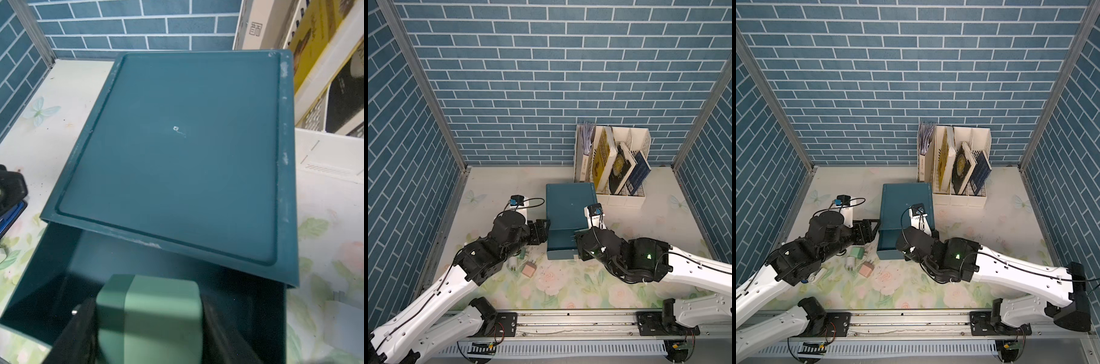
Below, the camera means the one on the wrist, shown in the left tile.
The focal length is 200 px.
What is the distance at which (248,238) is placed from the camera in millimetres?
144

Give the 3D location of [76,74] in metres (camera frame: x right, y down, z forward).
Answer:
(-0.339, -0.322, 0.606)

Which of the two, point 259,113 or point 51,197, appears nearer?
point 51,197

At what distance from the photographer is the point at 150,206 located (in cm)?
15.5

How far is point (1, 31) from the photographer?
50.5 cm

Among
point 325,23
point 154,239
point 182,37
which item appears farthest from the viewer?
point 182,37

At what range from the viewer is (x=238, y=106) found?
19.8 centimetres

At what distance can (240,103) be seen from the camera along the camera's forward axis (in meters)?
0.200

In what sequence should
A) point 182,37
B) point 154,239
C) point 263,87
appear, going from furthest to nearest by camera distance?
point 182,37
point 263,87
point 154,239

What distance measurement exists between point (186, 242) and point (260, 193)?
6.2 centimetres

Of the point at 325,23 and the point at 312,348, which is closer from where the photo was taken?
the point at 312,348

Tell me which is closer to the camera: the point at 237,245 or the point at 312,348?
the point at 237,245

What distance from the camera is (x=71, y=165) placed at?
16.8 cm

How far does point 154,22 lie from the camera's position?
0.569 metres

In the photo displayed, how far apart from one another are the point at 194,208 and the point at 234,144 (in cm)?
6.2

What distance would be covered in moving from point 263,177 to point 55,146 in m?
0.497

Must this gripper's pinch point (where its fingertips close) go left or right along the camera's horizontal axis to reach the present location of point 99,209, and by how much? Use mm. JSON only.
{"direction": "left", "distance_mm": 48}

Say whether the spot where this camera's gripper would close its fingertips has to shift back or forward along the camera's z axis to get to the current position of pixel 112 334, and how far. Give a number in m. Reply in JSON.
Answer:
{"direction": "back", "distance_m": 0.027}

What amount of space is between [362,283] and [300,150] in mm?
199

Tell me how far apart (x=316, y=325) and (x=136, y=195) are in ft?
1.055

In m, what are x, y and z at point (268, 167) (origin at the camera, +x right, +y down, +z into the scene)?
(0.062, -0.010, 0.168)

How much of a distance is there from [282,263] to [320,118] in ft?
1.118

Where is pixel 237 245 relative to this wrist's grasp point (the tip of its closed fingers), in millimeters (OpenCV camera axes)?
(53, -14, 50)

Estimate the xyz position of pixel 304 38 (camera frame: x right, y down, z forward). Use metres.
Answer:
(0.215, -0.244, 0.432)

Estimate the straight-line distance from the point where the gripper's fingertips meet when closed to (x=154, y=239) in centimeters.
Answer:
5.1

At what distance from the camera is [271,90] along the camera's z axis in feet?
0.672

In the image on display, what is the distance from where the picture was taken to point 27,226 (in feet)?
1.233
